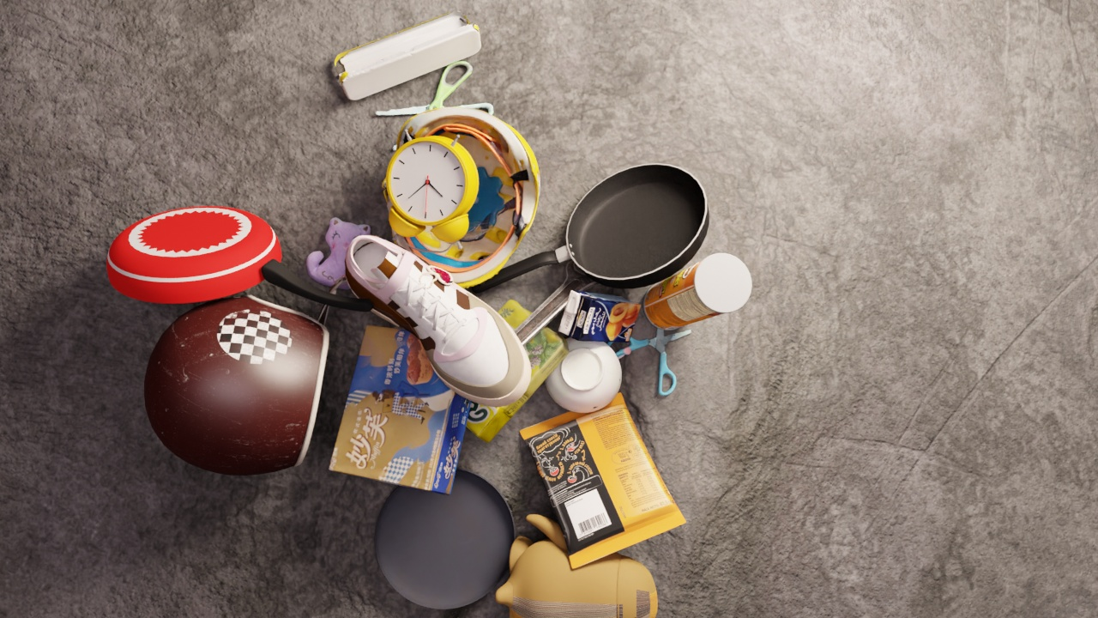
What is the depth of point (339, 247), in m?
1.100
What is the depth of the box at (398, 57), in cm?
112.8
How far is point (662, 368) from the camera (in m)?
1.165
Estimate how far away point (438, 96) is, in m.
1.140
